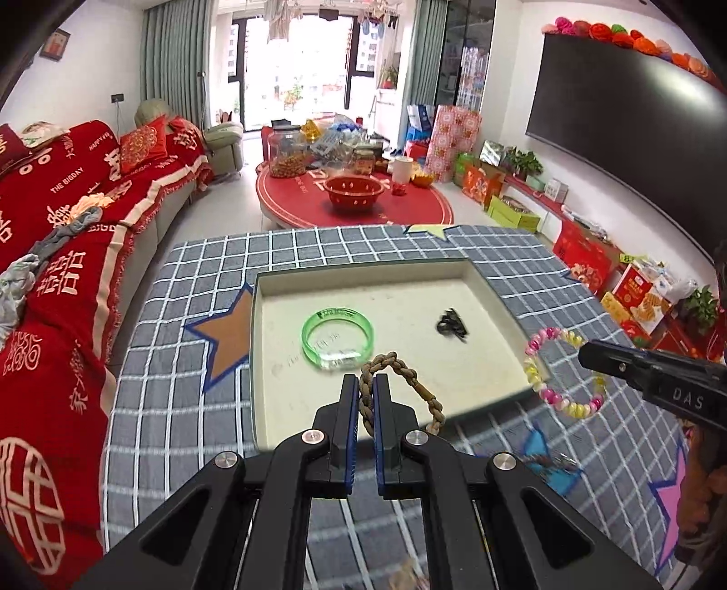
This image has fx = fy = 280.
The distance from the camera to the red low table at pixel <303, 202> is 826 mm.
The distance between the lens and the shallow cream tray at pixel <273, 345> is 284 mm.
Pixel <308, 152> and the grey checked cloth at pixel <191, 409> are 1197 mm apart.
The grey checked cloth at pixel <191, 409> appears at a camera distance of 221 mm.
The real-world distance between pixel <354, 360> and the shallow cream tray at pixel <273, 345> is approximately 88 mm.
The picture puts pixel <250, 136> at a depth of 3554 mm.
Measured from the camera, pixel <308, 152> is 1101 mm away.
Along the camera's viewing axis, pixel <354, 286> is 359 mm out.
